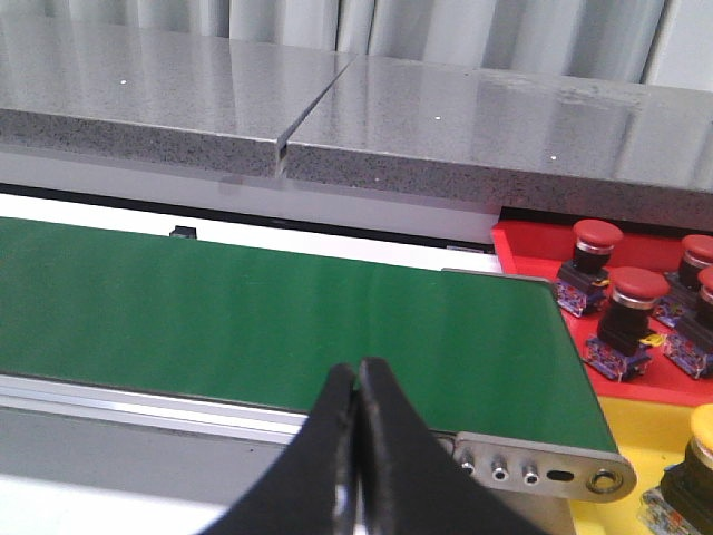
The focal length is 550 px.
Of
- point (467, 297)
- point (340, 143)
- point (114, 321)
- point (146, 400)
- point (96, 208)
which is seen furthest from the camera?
point (96, 208)

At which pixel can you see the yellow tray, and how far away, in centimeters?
(623, 429), 34.1 centimeters

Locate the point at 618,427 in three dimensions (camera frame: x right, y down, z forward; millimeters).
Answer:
(164, 106, 340)

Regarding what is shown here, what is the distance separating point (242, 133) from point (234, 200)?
0.074 meters

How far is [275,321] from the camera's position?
0.313 meters

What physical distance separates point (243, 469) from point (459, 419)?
0.109 meters

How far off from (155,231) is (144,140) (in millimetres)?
88

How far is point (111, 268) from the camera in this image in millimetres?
348

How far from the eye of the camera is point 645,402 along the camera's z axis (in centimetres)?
33.7

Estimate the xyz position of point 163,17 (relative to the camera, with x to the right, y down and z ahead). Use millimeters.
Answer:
(-362, -452, 1055)

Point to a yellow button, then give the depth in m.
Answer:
(695,456), 0.261 m

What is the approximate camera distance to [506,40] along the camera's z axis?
1121mm

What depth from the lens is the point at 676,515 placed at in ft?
0.903

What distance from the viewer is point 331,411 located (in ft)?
0.303

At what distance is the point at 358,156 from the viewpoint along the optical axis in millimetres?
520

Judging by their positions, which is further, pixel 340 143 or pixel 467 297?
pixel 340 143

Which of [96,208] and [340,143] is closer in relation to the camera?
[340,143]

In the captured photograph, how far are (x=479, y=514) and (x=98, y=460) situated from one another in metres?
0.268

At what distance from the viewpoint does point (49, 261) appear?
0.348 m

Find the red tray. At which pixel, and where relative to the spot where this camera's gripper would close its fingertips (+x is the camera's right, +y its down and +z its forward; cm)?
(524,250), offset (16.9, -3.6, 43.6)
